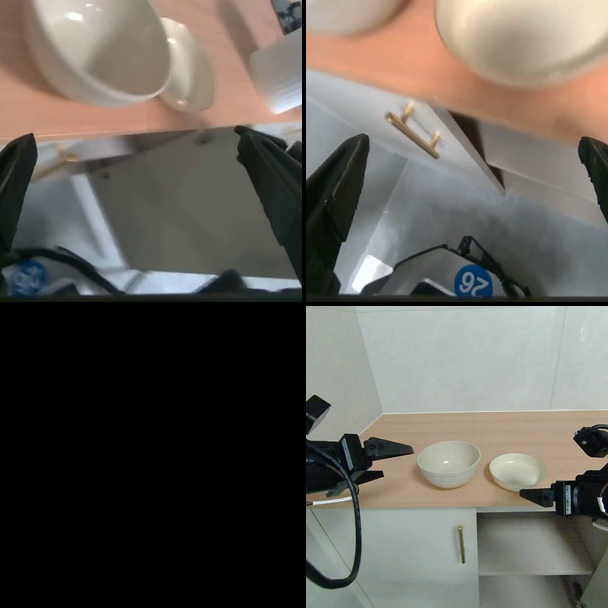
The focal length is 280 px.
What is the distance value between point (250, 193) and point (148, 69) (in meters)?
0.46

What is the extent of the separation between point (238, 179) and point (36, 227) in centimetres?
73.0

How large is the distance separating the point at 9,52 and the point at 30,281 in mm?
649

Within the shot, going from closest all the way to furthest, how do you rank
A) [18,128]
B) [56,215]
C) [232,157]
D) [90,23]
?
[18,128]
[90,23]
[232,157]
[56,215]

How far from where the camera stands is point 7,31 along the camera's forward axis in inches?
9.68

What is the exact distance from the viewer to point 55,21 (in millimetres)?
285

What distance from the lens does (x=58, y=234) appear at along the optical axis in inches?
40.31

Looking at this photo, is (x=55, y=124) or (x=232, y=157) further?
(x=232, y=157)

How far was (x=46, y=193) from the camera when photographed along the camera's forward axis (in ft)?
3.38

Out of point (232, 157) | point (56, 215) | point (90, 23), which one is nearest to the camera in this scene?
point (90, 23)

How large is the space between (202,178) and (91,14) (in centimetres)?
52.4

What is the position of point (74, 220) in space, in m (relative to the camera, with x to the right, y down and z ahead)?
(-0.316, 0.288, 1.094)

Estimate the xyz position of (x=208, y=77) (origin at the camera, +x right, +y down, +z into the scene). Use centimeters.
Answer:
(9.6, -12.5, 48.3)

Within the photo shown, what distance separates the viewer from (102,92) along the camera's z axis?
22.7 centimetres

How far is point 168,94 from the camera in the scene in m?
0.40

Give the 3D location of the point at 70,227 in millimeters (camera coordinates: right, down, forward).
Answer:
(-327, 313, 1071)

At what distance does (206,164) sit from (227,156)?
60mm

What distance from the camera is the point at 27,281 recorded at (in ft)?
2.21

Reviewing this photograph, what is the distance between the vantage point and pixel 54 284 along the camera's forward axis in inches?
28.67

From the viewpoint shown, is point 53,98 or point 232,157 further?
point 232,157

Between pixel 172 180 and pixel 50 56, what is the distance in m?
0.62

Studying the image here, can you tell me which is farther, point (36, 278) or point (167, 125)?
point (36, 278)

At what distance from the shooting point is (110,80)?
0.31 m
